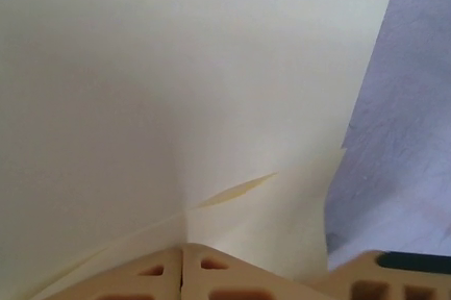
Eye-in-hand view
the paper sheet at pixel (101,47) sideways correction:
left by 1.2 cm
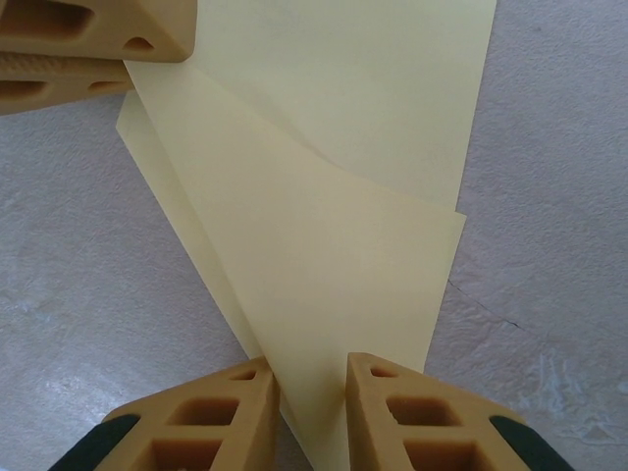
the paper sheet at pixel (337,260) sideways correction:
right by 0.6 cm
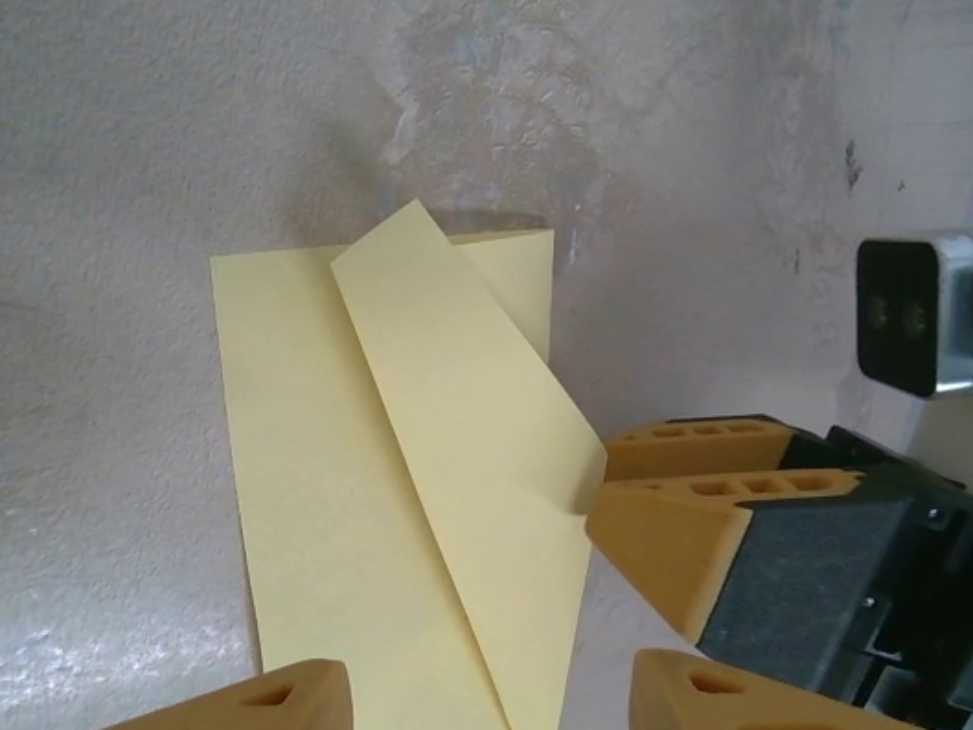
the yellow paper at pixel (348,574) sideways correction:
left by 3.2 cm
